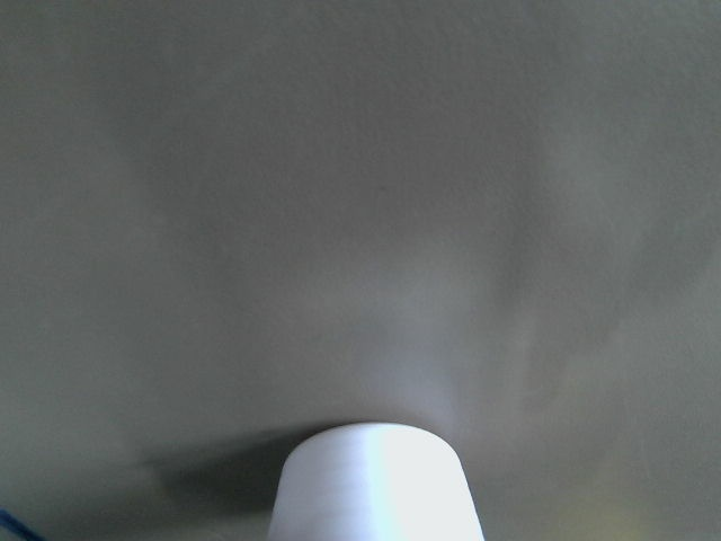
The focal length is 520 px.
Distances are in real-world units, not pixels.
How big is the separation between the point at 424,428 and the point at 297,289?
2.86 inches

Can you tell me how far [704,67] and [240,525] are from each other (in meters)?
0.217

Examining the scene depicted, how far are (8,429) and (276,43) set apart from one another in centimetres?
14.7

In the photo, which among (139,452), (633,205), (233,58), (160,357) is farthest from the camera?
(139,452)

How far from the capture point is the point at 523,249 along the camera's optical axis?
0.111 m

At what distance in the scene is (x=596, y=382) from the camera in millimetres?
148

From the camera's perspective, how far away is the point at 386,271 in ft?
0.374

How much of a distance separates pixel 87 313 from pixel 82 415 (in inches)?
1.89

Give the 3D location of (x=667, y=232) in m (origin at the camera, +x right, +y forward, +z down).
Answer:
(0.064, 0.109, -0.008)

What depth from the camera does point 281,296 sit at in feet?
0.390

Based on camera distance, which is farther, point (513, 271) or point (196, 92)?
point (513, 271)

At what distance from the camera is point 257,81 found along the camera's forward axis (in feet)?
0.274

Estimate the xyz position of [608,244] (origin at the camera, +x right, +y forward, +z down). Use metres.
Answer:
(0.052, 0.111, -0.005)

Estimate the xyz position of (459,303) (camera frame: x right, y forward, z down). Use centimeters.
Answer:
(2.3, 12.3, 0.8)

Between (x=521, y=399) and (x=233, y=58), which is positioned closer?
(x=233, y=58)

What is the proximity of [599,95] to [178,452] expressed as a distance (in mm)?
156

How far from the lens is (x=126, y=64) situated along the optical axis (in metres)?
0.081

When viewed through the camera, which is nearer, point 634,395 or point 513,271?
point 513,271

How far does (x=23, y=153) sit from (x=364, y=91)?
0.061 metres

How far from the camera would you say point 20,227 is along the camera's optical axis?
103 mm

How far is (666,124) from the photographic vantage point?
91 millimetres

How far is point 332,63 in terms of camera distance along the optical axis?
82 mm

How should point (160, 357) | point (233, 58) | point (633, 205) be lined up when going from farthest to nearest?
point (160, 357) > point (633, 205) > point (233, 58)
